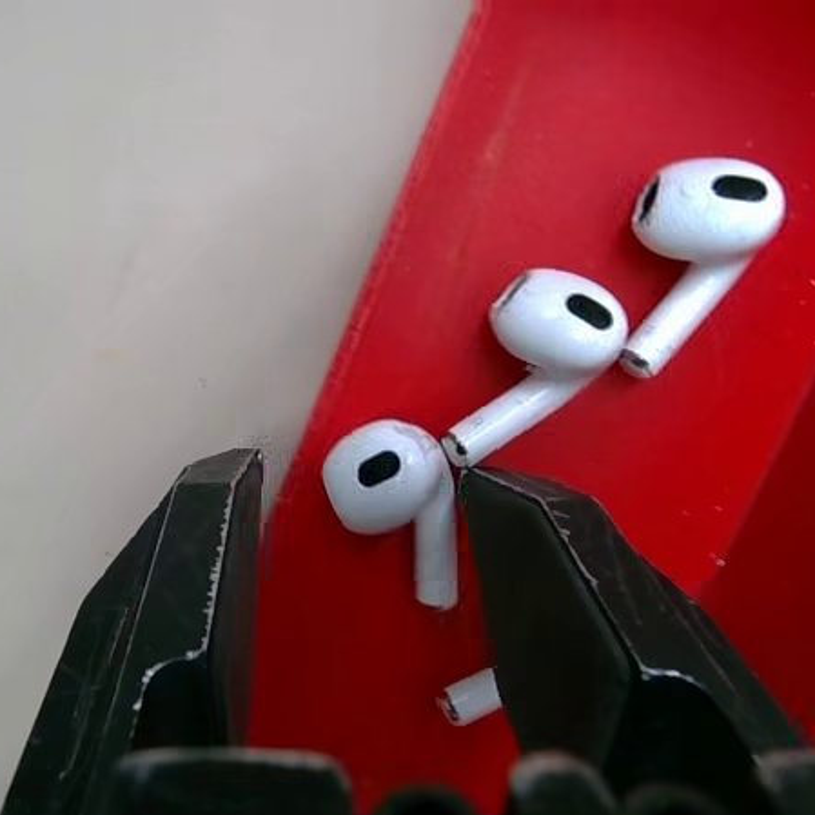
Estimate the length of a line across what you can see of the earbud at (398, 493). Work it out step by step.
Real size ~ 2.4 cm
Edge pixels: (343, 437), (454, 549)
Size in the image = sqrt((454 - 343)**2 + (549 - 437)**2) = 158 px
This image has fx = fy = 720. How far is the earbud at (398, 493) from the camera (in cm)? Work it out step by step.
Distance = focal length * real size / size in the image = 720 * 2.4 / 158 = 10.9 cm
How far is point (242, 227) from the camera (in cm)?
11.2
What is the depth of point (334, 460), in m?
0.11
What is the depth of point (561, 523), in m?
0.08
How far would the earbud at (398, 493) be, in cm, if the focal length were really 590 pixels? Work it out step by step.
Distance = focal length * real size / size in the image = 590 * 2.4 / 158 = 9.0 cm
